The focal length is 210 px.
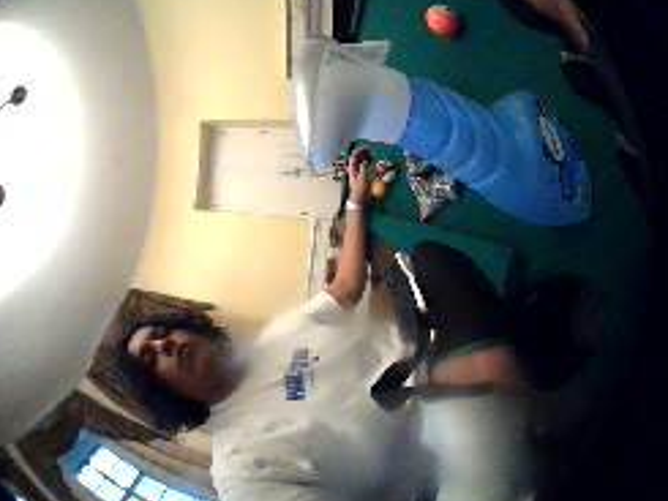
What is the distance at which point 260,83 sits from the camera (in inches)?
90.97

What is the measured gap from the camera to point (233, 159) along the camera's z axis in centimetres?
297.3

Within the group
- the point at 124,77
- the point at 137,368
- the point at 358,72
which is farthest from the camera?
the point at 124,77

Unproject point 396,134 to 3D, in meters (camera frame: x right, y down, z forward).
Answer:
(0.030, -0.051, 0.086)

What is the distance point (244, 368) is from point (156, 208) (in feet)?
12.064

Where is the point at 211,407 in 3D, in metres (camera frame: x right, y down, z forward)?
(-0.252, 0.364, 0.354)

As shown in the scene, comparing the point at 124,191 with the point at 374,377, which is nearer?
the point at 374,377

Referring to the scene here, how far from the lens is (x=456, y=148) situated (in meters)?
0.087

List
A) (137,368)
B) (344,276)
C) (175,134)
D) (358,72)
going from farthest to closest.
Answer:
(175,134)
(344,276)
(137,368)
(358,72)

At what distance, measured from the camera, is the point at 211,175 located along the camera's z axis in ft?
9.681

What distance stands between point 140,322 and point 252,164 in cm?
320.8

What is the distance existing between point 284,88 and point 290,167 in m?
1.216

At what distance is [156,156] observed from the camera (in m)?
2.467

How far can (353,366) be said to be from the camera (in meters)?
0.436

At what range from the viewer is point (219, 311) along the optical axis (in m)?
2.576

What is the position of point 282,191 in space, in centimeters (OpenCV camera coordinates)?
(-79.2, -92.4, 315.4)

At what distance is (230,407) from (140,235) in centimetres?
358.0

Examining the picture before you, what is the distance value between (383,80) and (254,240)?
3.061m

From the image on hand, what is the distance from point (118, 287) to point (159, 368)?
131.27 inches

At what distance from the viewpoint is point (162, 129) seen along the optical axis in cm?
237.5

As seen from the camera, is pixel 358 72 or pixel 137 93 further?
pixel 137 93

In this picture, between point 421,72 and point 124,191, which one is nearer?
point 421,72

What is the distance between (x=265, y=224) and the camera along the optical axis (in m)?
2.975
